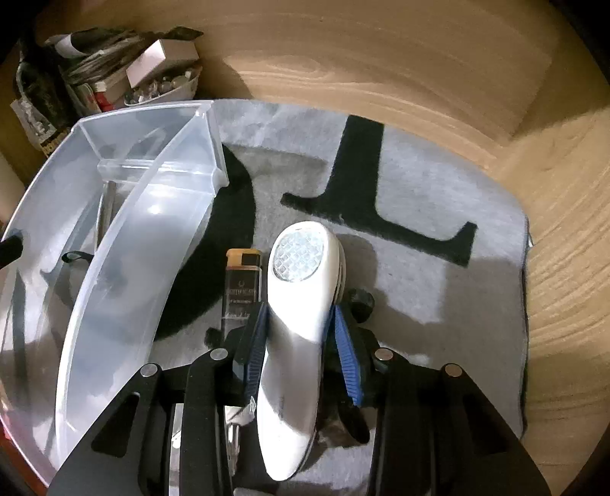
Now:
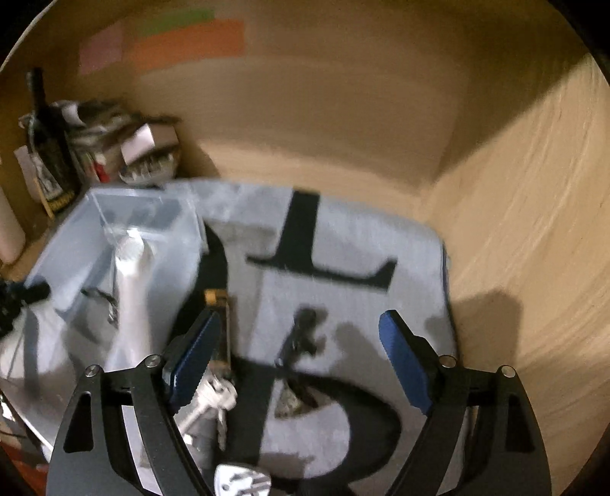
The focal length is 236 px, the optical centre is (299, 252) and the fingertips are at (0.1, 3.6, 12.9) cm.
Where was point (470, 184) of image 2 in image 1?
[565, 154]
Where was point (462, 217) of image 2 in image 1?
[552, 191]
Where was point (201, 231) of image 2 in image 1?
[217, 155]
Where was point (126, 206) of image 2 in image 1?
[124, 131]
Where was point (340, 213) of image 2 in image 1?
[410, 152]
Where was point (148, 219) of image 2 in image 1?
[152, 148]
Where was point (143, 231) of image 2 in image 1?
[144, 162]
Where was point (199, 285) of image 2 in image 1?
[214, 230]
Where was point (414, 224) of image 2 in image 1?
[495, 184]
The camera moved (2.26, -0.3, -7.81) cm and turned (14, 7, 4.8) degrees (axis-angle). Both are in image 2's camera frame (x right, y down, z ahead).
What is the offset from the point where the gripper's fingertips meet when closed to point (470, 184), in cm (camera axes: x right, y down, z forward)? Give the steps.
Match in image 1: (565, 154)
Lens distortion: too large to triangulate
Estimated depth ≈ 22.7 cm
Right of the camera ≈ 21.4 cm
Down from the camera ≈ -8.5 cm
Offset = (right, down, depth) − fingertips = (21.4, -8.5, 22.7) − (0.1, 3.6, 12.9) = (21.3, -12.1, 9.8) cm
Between the fingers? no
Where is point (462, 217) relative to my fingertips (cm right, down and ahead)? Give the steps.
Match in image 1: (552, 191)
Lens distortion: too large to triangulate
Estimated depth ≈ 24.4 cm
Right of the camera ≈ 20.8 cm
Down from the camera ≈ -4.5 cm
Offset = (right, down, depth) − fingertips = (20.8, -4.5, 24.4) − (0.1, 3.6, 12.9) = (20.7, -8.1, 11.5) cm
Between the fingers? no
